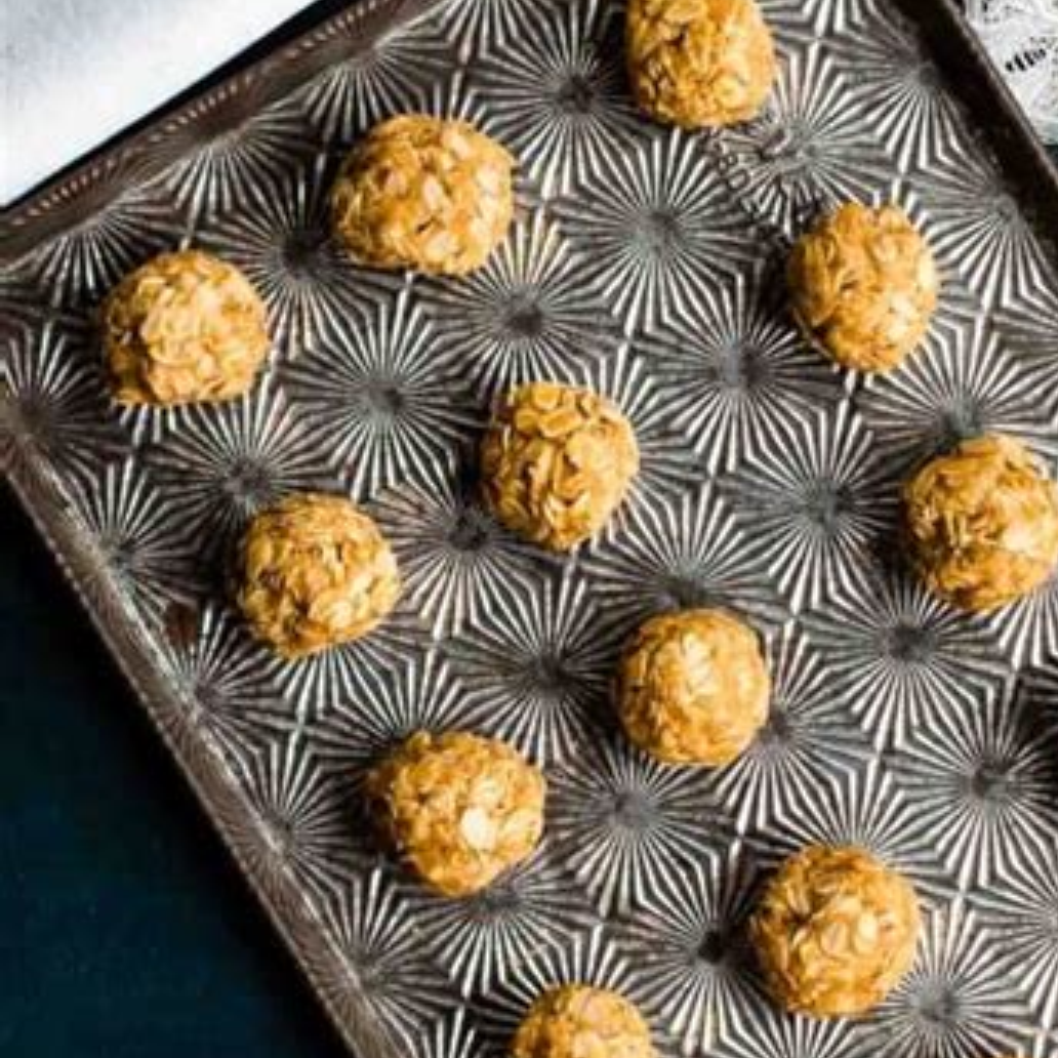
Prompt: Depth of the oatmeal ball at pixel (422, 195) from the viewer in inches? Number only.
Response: 29.5

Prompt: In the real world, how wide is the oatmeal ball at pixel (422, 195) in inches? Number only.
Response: 1.5

